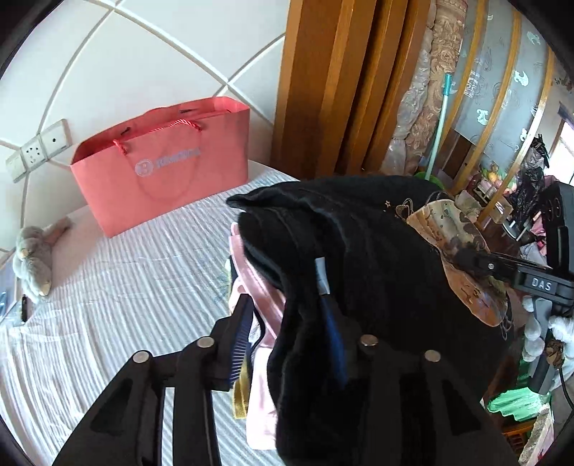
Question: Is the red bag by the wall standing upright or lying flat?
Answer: Standing upright

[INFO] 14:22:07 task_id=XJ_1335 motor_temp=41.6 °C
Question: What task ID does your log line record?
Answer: The log line records the task ID XJ_1335.

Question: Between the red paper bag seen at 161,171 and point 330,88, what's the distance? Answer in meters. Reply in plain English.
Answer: 0.512 metres or so.

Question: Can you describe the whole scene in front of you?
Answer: I'm looking at a surface covered with a pale striped sheet, with a large black piece of fabric in front of my gripper and some pink and yellow material beneath it. A red bag stands by the wall near some white sockets, and a grey soft toy lies at the left. On the right there are brown wooden panels, a mirror-like panel and another black gripper near a patterned patch of cloth.

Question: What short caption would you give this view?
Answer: Black fabric on a striped sheet

